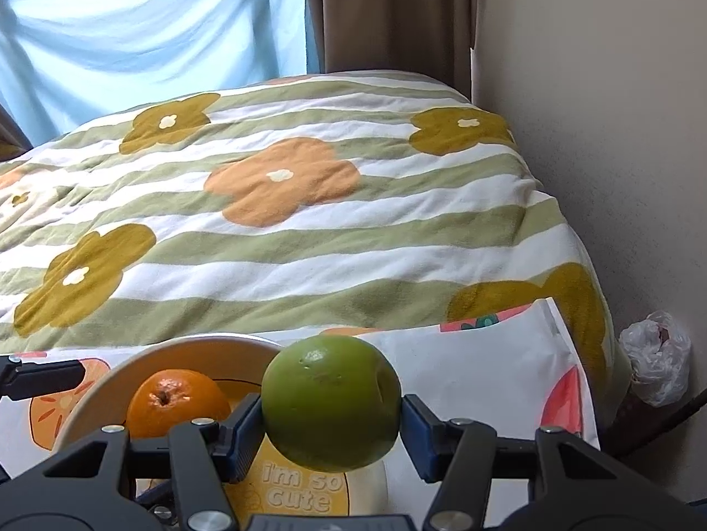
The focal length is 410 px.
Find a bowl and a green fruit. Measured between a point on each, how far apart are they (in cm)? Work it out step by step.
Bowl: at (275, 485), depth ≈ 21.5 cm
Green fruit: at (330, 393), depth ≈ 12.0 cm
Difference across the image ≈ 8.0 cm
Depth difference = 21.5 − 12.0 = 9.5 cm
Straight-line distance = √(difference across the image² + depth difference²) = √(8.0² + 9.5²) = 12.4 cm
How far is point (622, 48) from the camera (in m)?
0.476
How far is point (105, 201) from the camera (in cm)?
77.0
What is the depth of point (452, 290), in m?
0.522
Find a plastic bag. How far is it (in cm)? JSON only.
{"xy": [655, 345], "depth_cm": 52.4}
